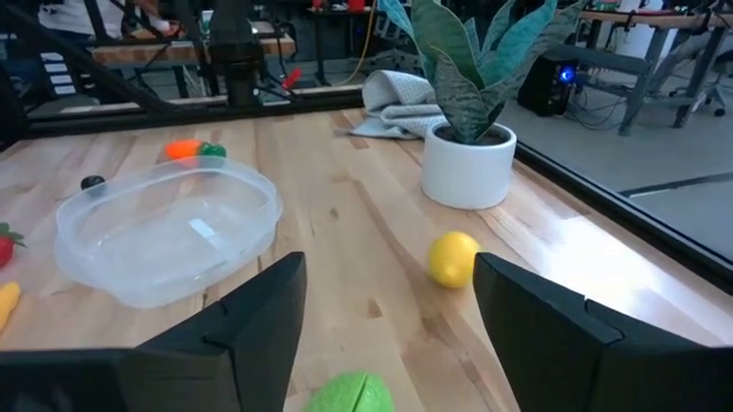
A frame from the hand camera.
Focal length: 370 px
Q: Would the green egg-shaped fruit near 355,393 need a longer hook than the yellow lemon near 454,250 to pull it in to the camera?
A) yes
B) no
A: B
Q: Would the yellow lemon take up less of the picture if it were relocated to the green egg-shaped fruit near 355,393's position?
A) yes
B) no
A: B
